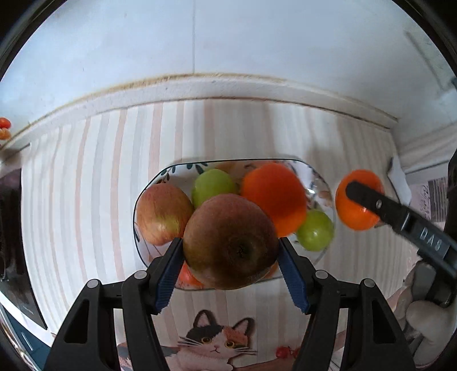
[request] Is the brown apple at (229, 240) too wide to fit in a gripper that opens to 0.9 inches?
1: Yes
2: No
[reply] 1
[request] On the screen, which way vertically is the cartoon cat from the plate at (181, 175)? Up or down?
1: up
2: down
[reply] 2
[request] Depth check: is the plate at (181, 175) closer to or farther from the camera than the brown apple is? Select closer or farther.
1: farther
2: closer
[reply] 1
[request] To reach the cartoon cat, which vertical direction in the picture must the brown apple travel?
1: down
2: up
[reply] 1
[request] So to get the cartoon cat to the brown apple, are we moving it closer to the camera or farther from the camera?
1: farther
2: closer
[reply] 2
